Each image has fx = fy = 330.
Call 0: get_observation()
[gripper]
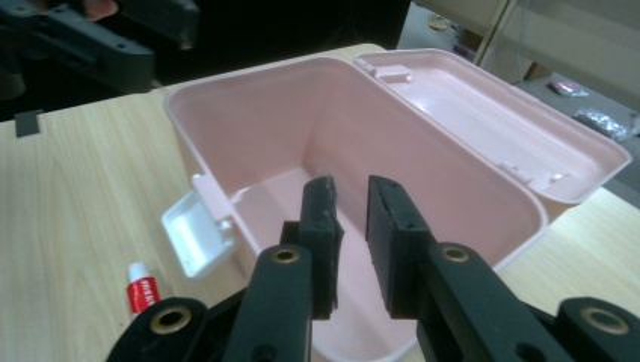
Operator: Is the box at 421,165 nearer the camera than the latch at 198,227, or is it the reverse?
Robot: latch
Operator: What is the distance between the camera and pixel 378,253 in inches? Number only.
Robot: 3
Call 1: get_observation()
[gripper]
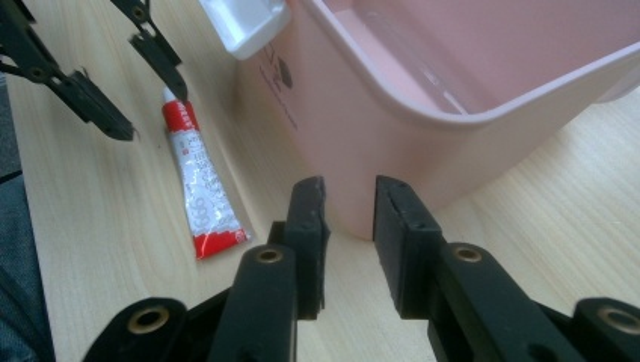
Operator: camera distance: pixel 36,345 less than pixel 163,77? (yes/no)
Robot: no
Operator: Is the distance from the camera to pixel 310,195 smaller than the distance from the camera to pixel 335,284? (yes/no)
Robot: yes
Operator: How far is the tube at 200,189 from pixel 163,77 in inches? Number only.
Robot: 3
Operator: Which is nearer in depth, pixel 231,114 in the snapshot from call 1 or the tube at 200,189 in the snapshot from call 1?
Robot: tube at 200,189 in the snapshot from call 1
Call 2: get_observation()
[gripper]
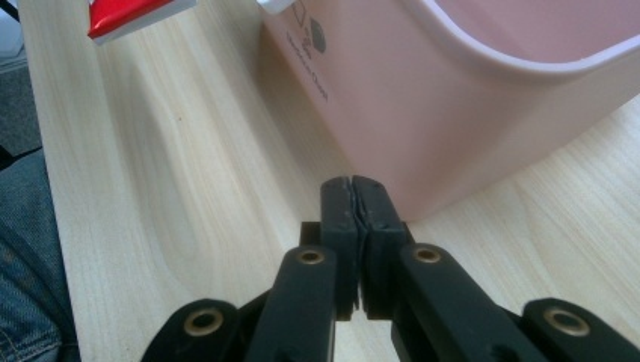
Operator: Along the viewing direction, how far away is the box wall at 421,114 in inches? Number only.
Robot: 4
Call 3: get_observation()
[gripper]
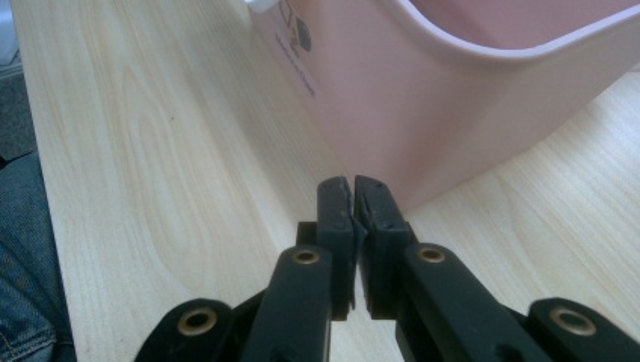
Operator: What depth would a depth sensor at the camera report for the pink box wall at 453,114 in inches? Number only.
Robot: 4
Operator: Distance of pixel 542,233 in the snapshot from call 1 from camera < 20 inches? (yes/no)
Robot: yes
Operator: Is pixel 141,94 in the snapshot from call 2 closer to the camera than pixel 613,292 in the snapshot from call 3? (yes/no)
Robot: no
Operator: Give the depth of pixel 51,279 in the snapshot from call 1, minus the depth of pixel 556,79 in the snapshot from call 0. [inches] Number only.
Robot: -73
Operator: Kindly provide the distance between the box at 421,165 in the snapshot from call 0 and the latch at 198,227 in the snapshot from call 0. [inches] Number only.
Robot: 7
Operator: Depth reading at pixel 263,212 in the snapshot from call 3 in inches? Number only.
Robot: 8
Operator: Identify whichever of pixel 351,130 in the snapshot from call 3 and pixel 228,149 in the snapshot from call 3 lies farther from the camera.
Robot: pixel 228,149 in the snapshot from call 3
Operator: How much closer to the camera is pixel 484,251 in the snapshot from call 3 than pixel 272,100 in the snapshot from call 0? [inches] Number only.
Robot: 4
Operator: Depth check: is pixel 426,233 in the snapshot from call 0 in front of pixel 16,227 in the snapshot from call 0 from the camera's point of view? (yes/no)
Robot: yes
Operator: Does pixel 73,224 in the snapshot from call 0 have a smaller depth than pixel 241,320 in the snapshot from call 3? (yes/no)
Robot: no
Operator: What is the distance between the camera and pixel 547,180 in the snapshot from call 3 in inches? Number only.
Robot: 9
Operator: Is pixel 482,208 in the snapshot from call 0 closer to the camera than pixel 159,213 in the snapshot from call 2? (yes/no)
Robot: no
